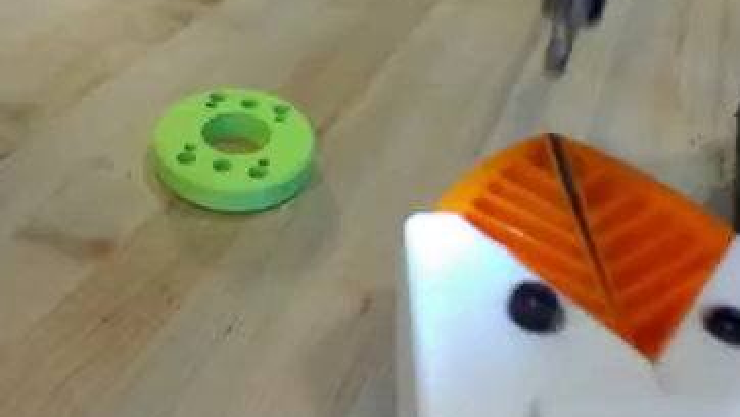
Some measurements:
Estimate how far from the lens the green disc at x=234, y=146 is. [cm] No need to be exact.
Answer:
43 cm
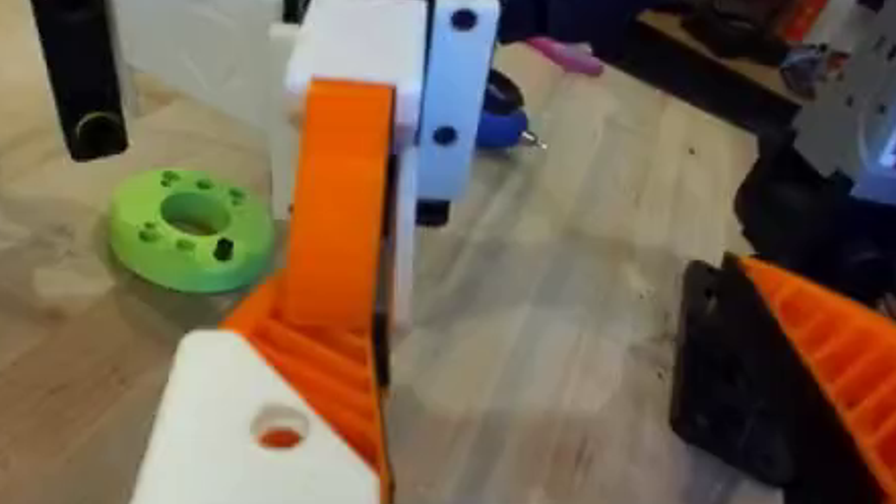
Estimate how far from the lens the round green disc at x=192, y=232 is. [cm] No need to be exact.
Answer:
42 cm
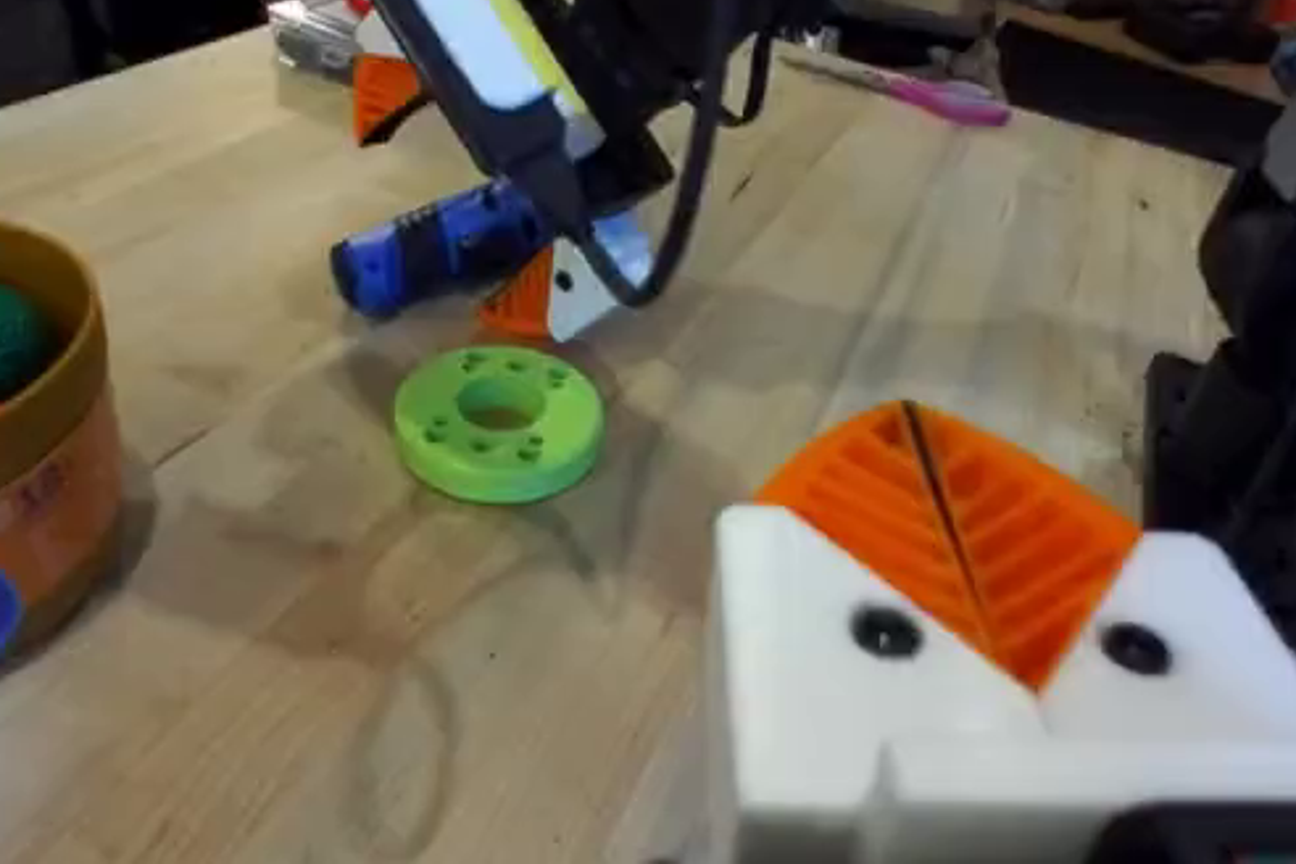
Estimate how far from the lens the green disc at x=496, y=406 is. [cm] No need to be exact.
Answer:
43 cm
